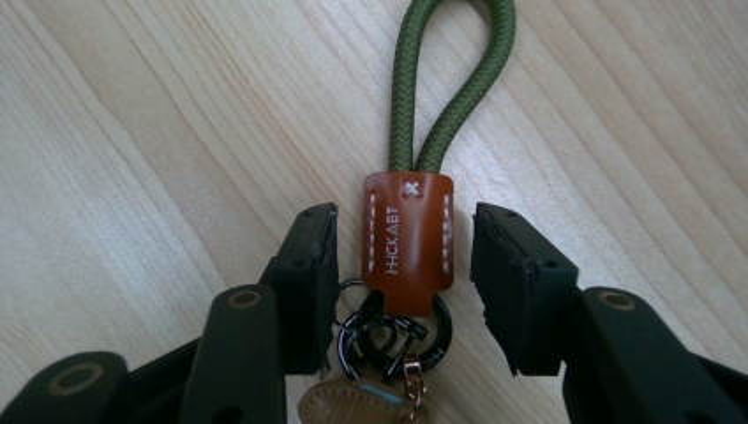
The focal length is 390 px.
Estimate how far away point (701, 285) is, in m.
0.115
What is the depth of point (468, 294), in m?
0.116
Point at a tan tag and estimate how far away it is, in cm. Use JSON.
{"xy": [359, 401], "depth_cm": 10.2}
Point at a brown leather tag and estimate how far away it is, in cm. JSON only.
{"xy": [406, 258], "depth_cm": 10.3}
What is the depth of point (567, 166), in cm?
11.7
